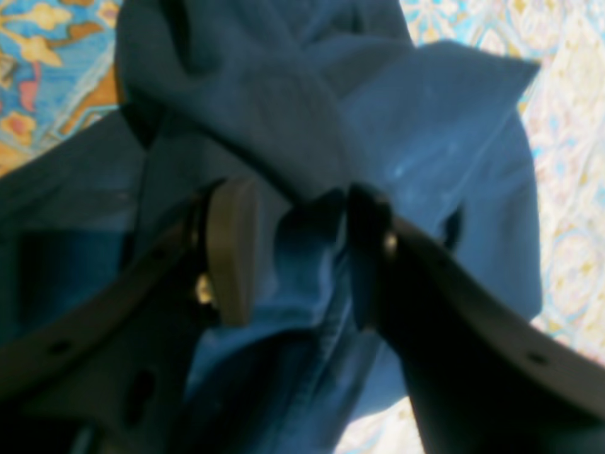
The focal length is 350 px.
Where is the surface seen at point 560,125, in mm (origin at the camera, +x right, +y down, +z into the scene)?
(235, -93, 318)

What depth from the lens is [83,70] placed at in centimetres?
16.1

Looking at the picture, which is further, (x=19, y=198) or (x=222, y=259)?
(x=19, y=198)

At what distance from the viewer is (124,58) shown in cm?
15.1

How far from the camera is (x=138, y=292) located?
70 mm

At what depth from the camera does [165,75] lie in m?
0.141

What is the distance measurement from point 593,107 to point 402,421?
35.1 centimetres

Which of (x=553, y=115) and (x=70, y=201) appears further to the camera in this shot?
(x=553, y=115)

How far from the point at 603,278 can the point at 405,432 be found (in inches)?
10.44

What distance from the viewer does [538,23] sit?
0.309 meters

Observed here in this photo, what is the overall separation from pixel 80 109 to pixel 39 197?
0.049 m

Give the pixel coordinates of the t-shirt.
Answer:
(428,158)

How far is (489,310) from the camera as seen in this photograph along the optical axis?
6.6 centimetres

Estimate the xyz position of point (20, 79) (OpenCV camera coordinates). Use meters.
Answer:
(-0.127, -0.066, 0.151)

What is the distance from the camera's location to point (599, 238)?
345mm

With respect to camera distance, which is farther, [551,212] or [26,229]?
[551,212]

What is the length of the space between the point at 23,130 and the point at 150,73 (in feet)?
0.220

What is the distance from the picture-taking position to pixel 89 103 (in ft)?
0.526
